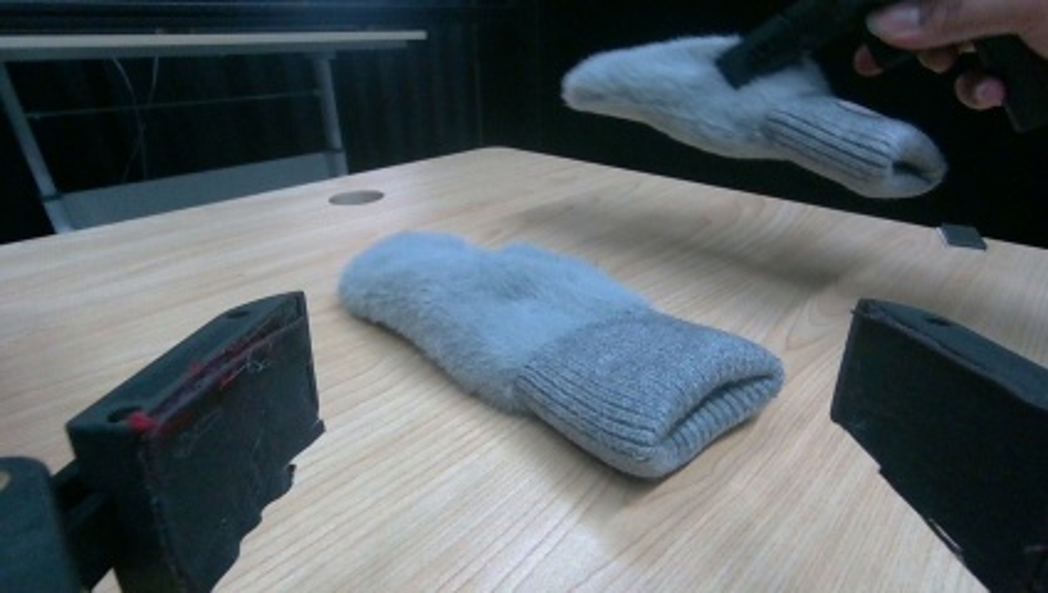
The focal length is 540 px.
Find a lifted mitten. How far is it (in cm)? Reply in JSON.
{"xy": [742, 105], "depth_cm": 28.2}
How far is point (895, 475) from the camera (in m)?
0.080
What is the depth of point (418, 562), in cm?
15.0
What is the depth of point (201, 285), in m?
0.325
